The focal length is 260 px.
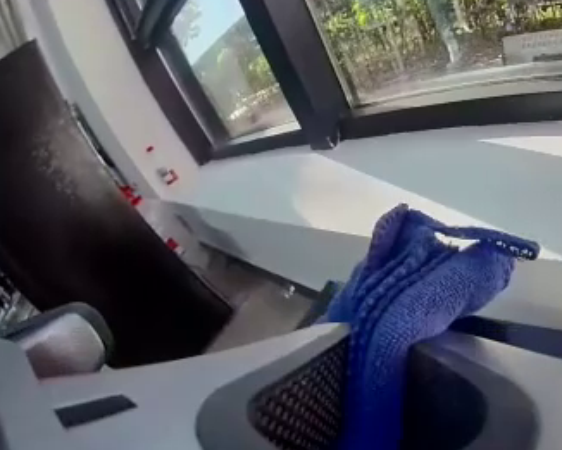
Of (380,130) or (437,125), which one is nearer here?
(437,125)

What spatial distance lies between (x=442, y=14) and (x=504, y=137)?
10.90 inches

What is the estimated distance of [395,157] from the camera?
43.1 centimetres

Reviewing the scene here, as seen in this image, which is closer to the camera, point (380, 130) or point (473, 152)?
point (473, 152)

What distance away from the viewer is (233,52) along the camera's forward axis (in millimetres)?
815

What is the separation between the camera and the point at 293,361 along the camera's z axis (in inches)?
3.07

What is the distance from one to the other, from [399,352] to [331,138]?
1.946ft

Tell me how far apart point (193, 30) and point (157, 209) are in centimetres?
81.7

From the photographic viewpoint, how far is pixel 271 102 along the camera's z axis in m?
0.86

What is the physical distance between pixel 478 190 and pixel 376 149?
264 mm

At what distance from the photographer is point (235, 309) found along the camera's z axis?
1.03 m

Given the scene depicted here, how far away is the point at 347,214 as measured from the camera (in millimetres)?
387

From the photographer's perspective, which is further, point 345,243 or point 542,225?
point 345,243

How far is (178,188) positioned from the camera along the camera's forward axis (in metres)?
1.24

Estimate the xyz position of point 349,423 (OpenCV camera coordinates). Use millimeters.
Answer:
(20, 76, 86)

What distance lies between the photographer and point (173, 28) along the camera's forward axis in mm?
966

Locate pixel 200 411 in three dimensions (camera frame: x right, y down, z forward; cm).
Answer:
(-1.9, 3.8, 5.2)

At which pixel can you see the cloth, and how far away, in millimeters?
(392, 337), 78 millimeters
